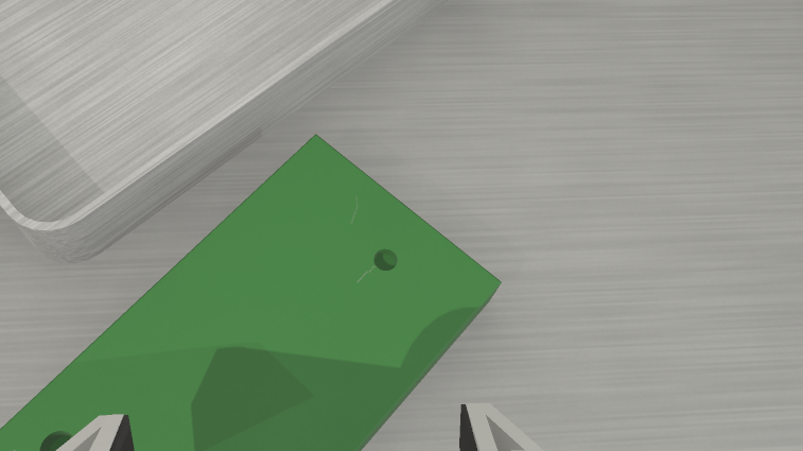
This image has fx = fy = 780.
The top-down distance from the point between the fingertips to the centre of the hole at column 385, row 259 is 52 mm.
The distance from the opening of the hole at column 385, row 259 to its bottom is 3 mm.
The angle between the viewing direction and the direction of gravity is 26°.
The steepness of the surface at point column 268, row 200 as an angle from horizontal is 0°.
